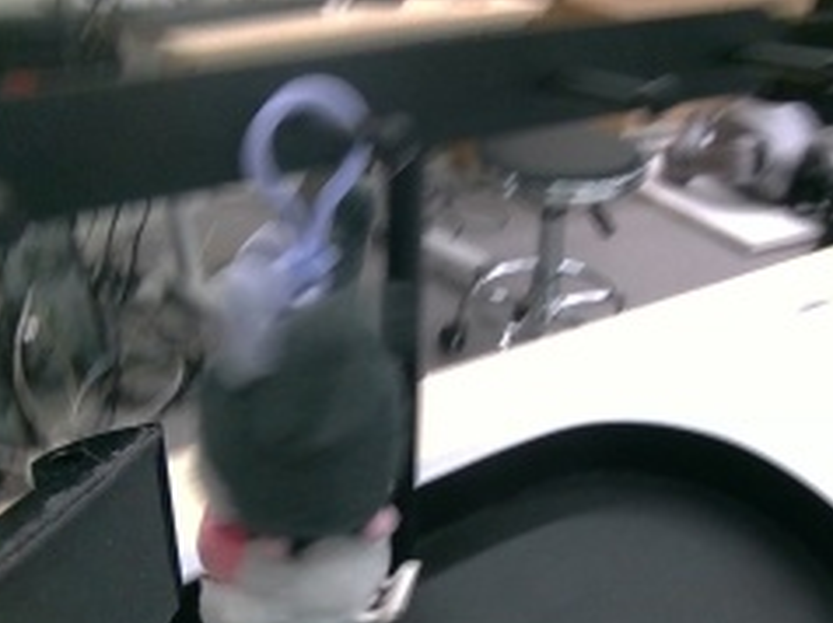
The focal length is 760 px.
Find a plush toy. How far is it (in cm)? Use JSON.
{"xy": [299, 386], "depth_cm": 17.3}
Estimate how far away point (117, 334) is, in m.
1.620
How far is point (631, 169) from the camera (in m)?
1.308
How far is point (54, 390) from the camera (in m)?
1.466
